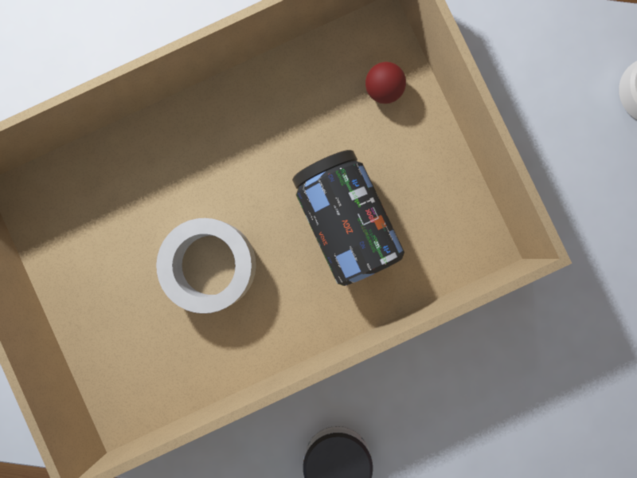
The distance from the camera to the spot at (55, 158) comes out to 746 millimetres.
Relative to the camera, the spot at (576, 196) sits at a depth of 740 millimetres.
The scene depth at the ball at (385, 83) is 695 millimetres.
